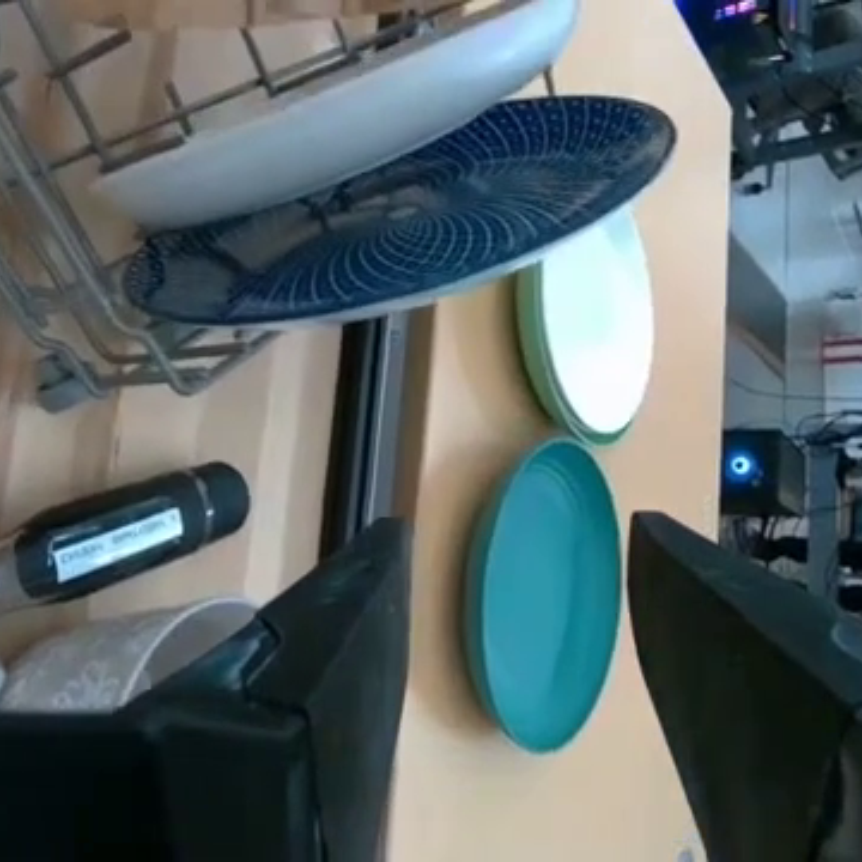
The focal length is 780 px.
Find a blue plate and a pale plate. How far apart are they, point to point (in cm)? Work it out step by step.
Blue plate: pixel (451, 216), depth ≈ 25.3 cm
Pale plate: pixel (381, 106), depth ≈ 22.7 cm
Gap in the image plane ≈ 3.3 cm
Depth gap = 25.3 − 22.7 = 2.6 cm
Distance = √(gap in the image plane² + depth gap²) = √(3.3² + 2.6²) = 4.2 cm
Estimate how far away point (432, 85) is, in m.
0.23
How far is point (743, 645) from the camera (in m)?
0.07
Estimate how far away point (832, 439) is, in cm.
285.8
